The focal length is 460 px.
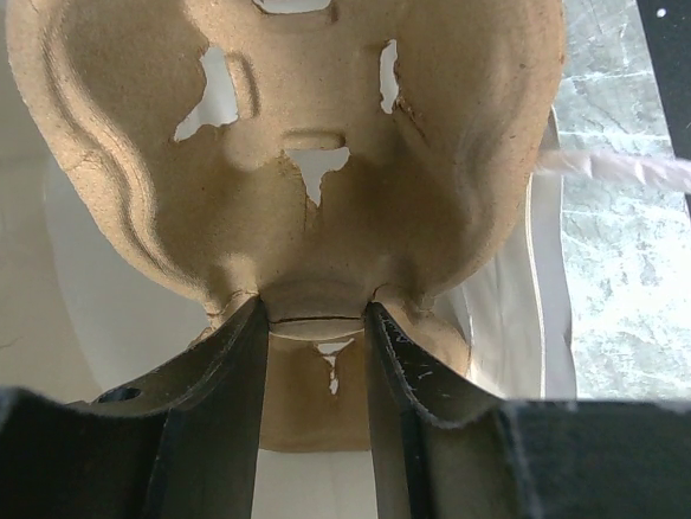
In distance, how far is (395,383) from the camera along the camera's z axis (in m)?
0.083

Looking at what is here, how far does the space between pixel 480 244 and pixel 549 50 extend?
0.168ft

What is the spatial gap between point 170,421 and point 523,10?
0.090 metres

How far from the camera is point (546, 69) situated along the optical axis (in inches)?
3.51

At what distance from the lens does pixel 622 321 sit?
31.3 cm

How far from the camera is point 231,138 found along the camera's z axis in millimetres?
132

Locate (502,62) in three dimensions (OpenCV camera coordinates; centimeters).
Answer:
(3.1, -3.9, 9.1)

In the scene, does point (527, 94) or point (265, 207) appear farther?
point (265, 207)

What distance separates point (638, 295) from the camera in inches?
12.07

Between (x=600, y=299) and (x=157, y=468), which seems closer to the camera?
(x=157, y=468)

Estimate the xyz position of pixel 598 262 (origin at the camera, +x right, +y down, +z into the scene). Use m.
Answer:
(0.170, 0.002, 0.312)

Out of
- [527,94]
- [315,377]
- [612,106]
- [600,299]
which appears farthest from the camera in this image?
[600,299]

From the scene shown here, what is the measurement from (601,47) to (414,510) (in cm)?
31.5

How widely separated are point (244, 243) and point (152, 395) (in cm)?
6.9

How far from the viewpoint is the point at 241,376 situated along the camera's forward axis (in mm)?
101

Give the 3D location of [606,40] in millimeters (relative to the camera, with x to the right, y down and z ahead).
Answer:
(162, -135, 285)

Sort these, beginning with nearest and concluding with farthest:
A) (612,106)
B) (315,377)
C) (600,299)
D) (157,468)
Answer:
(157,468), (315,377), (612,106), (600,299)

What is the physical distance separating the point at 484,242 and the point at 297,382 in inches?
4.89

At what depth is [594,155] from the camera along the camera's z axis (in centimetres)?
30.0

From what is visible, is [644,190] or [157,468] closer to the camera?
[157,468]

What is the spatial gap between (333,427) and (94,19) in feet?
0.585

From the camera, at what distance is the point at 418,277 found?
137mm

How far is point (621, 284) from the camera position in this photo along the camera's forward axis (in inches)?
12.17
